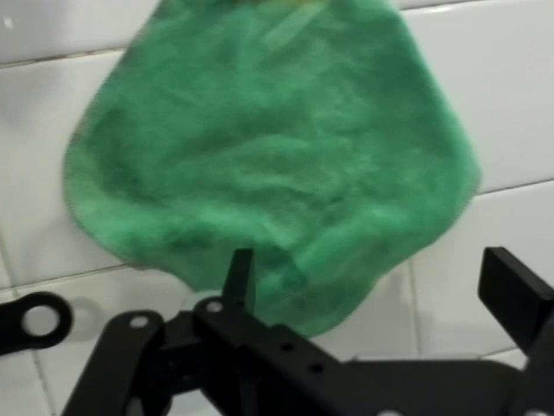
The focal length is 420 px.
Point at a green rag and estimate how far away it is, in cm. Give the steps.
Pixel: (276, 162)
Endpoints: (130, 44), (422, 248)
Span in pixels = √((422 - 130)² + (248 - 44)²) = 356 px
Physical span ≈ 19.6 cm
Distance from the camera = focal length × physical span / span in pixels = 420 × 19.6 / 356 = 23.1 cm
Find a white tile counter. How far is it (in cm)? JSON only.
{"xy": [496, 86], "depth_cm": 25.1}
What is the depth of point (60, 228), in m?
0.231
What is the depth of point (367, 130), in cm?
24.4
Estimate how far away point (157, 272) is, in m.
0.243
